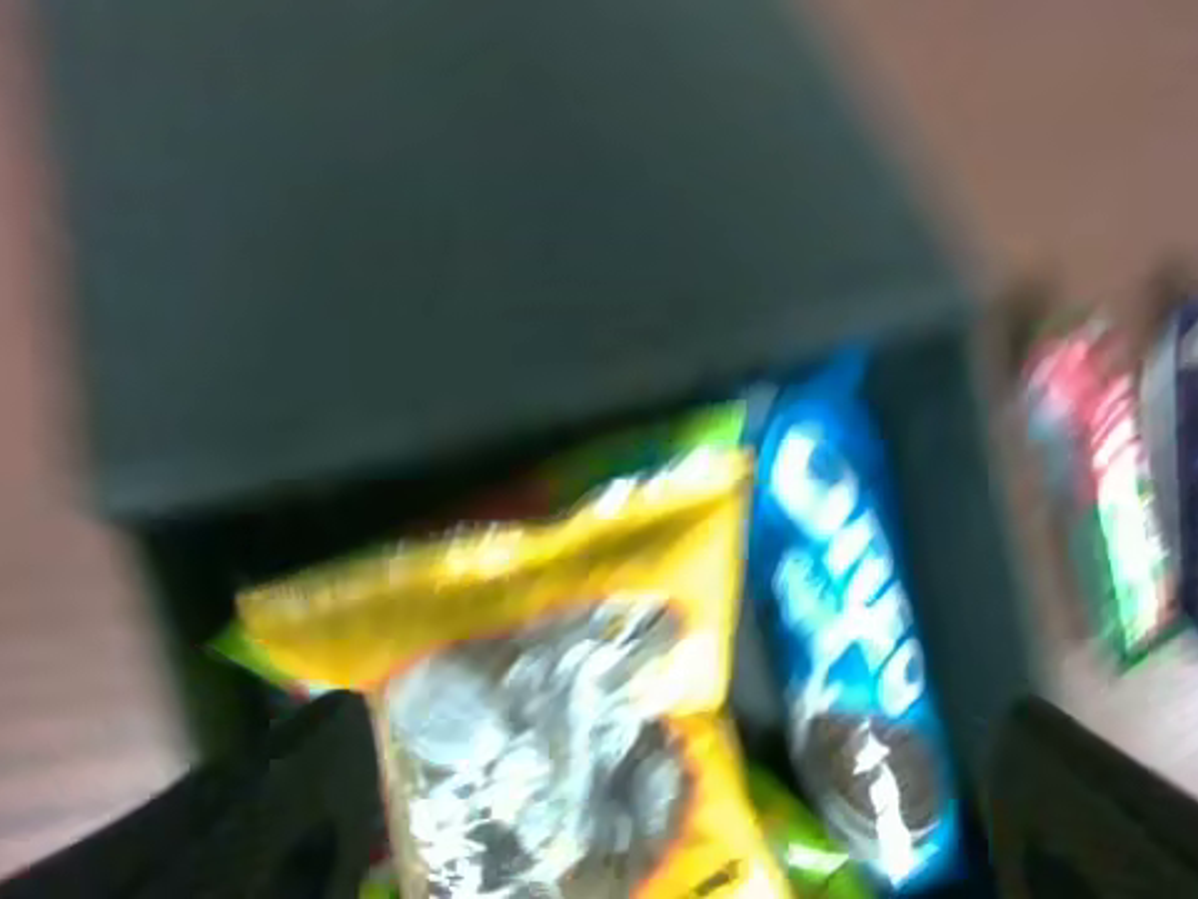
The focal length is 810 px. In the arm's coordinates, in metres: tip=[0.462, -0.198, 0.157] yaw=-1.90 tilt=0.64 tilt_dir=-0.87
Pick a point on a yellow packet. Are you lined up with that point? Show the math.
Yellow packet: at (545, 725)
Where the gripper would land, going straight down: (525, 630)
Error right in the picture ≈ 0.006 m
Error up in the picture ≈ -0.024 m
Picture right, in the arm's axes = (cos(yaw), sin(yaw)) = (cos(-1.90), sin(-1.90)) = (-0.323, -0.946)
Picture up, in the arm's axes = (-sin(yaw), cos(yaw)) = (0.946, -0.323)
Move = error right × picture right + error up × picture up = 0.006 × (-0.323, -0.946) + (-0.024) × (0.946, -0.323) = (-0.025, 0.002) m
New position = tip + move = (0.462, -0.198) + (-0.025, 0.002) = (0.437, -0.196) m
Distance to move = √((-0.025)² + 0.002²) = 0.025 m
Lined up (within 0.02 m)? 0.025 ≥ 0.02, so no
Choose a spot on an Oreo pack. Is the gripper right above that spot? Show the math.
Oreo pack: at (854, 623)
Where the gripper would land, going straight down: (525, 630)
Error right in the picture ≈ 0.101 m
Error up in the picture ≈ -0.006 m
Picture right, in the arm's axes = (cos(yaw), sin(yaw)) = (cos(-1.90), sin(-1.90)) = (-0.323, -0.946)
Picture up, in the arm's axes = (-sin(yaw), cos(yaw)) = (0.946, -0.323)
Move = error right × picture right + error up × picture up = 0.101 × (-0.323, -0.946) + (-0.006) × (0.946, -0.323) = (-0.038, -0.094) m
New position = tip + move = (0.462, -0.198) + (-0.038, -0.094) = (0.424, -0.292) m
Distance to move = √((-0.038)² + (-0.094)²) = 0.101 m
Lined up (within 0.02 m)? 0.101 ≥ 0.02, so no
